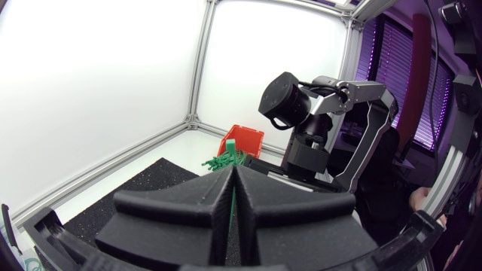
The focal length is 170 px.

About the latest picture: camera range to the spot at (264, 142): 88.0 centimeters
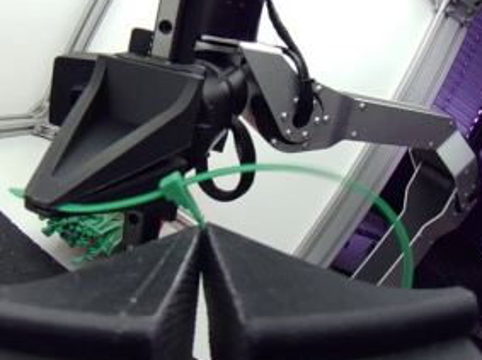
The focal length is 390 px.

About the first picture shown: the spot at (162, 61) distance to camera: 63.2 centimeters
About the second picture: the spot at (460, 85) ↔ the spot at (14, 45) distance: 257.8 centimeters
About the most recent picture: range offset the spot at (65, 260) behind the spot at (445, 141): 15.0 centimeters
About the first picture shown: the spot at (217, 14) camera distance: 76.8 centimeters
